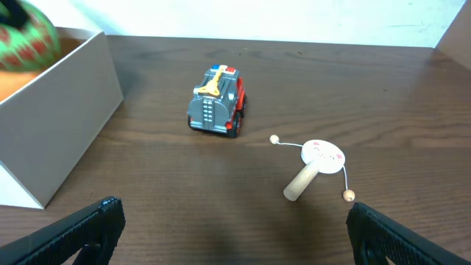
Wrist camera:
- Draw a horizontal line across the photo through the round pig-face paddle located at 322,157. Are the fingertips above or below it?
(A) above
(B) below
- (B) below
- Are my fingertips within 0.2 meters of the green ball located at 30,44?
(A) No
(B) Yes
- (A) No
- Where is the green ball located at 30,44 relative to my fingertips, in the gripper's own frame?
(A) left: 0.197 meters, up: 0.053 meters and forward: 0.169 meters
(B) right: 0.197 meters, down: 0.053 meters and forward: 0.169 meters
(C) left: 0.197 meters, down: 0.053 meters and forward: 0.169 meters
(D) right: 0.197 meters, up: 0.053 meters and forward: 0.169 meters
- (A) left: 0.197 meters, up: 0.053 meters and forward: 0.169 meters
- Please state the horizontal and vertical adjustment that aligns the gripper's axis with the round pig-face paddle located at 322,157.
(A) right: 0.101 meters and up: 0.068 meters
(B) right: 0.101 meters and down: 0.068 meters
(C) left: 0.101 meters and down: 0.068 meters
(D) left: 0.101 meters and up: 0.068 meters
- (B) right: 0.101 meters and down: 0.068 meters
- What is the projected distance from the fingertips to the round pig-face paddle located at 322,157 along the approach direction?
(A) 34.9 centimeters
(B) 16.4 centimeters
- (B) 16.4 centimeters
